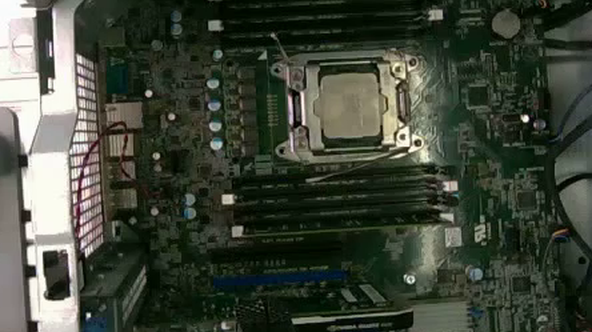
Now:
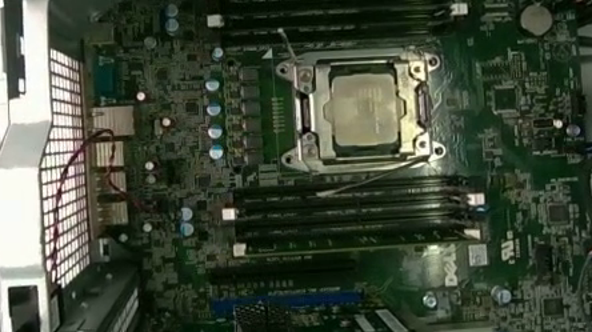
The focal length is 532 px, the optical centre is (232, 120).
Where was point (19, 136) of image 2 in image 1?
moved
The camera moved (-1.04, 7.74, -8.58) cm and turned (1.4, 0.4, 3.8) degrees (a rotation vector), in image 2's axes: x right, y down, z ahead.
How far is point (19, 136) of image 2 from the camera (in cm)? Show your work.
In image 1: it moved, so can't triangulate
Depth by eye ≈ 18.4 cm
